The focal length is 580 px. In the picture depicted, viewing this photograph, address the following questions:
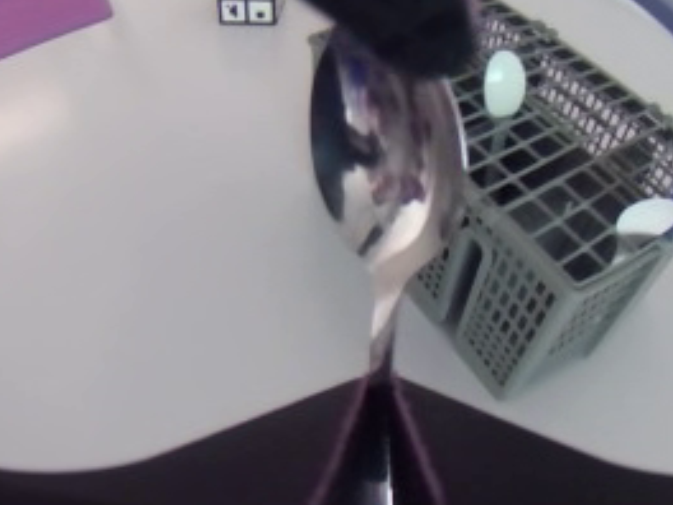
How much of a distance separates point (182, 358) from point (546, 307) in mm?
206

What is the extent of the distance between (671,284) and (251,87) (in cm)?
37.6

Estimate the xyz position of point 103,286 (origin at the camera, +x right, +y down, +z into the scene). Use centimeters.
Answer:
(-15.3, 2.3, 35.7)

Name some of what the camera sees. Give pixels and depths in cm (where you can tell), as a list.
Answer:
- basket (544, 294): 23.7 cm
- spoon (383, 167)

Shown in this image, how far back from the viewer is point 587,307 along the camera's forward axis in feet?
0.802

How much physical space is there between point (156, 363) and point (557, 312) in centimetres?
22.3

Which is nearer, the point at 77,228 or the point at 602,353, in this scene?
the point at 602,353

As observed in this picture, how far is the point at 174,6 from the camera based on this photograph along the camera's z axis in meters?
0.584

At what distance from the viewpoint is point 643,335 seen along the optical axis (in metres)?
0.339

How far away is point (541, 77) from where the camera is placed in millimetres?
323

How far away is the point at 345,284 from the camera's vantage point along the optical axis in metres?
0.363

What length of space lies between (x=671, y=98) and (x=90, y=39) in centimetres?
61.1

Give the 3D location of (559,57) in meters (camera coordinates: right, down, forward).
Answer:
(0.140, -0.124, 0.333)

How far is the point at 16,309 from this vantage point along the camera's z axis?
0.345 m

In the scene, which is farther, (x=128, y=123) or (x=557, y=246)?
(x=128, y=123)

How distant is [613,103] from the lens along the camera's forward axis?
0.991 feet

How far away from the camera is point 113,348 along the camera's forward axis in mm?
331

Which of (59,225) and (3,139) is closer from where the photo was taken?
(59,225)
